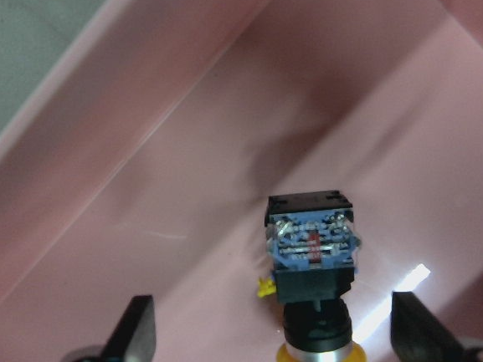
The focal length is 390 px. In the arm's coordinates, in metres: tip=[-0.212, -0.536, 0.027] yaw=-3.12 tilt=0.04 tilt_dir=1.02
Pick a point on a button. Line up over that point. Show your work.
Button: pixel (310, 274)
Spot straight below the gripper: (269, 293)
Offset right in the image: about 0.016 m
Offset up in the image: about 0.015 m
Image right, in the arm's axes = (cos(yaw), sin(yaw)) = (cos(-3.12), sin(-3.12)) = (-1.000, -0.022)
Image up, in the arm's axes = (-sin(yaw), cos(yaw)) = (0.022, -1.000)
Move = offset right * image right + offset up * image up = 0.016 * (-1.000, -0.022) + 0.015 * (0.022, -1.000) = (-0.016, -0.015) m
Target = tip + move = (-0.212, -0.536) + (-0.016, -0.015) = (-0.228, -0.551) m
Length of the move = sqrt((-0.016)^2 + (-0.015)^2) = 0.022 m
Already lined up (within 0.02 m)? 0.022 >= 0.02, so no
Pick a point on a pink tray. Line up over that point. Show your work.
Pink tray: pixel (140, 86)
Spot straight below the gripper: (269, 293)
Offset right in the image: about -0.039 m
Offset up in the image: about 0.088 m
Image right, in the arm's axes = (cos(yaw), sin(yaw)) = (cos(-3.12), sin(-3.12)) = (-1.000, -0.022)
Image up, in the arm's axes = (-sin(yaw), cos(yaw)) = (0.022, -1.000)
Move = offset right * image right + offset up * image up = -0.039 * (-1.000, -0.022) + 0.088 * (0.022, -1.000) = (0.041, -0.087) m
Target = tip + move = (-0.212, -0.536) + (0.041, -0.087) = (-0.171, -0.623) m
Length of the move = sqrt(0.041^2 + (-0.087)^2) = 0.096 m
Already lined up (within 0.02 m)? 0.096 >= 0.02, so no
